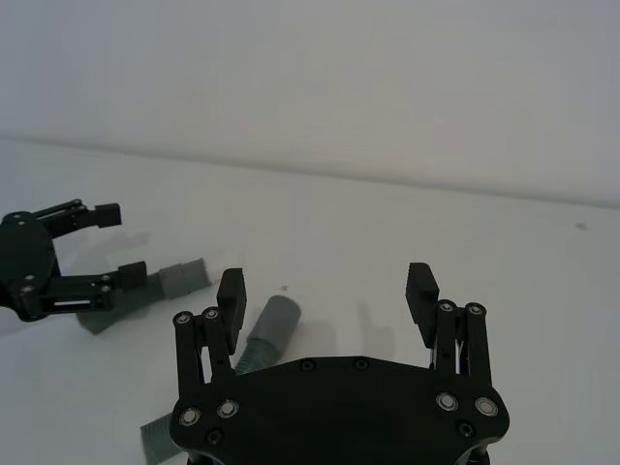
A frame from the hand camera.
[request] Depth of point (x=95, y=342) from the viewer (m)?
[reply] 0.284 m
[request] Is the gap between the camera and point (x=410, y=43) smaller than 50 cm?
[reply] yes
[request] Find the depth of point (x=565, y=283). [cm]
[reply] 30.6 cm
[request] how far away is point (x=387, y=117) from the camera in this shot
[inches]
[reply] 15.3 in
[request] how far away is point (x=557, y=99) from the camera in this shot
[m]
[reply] 0.331 m
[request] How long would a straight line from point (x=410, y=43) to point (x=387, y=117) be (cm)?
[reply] 7.5 cm
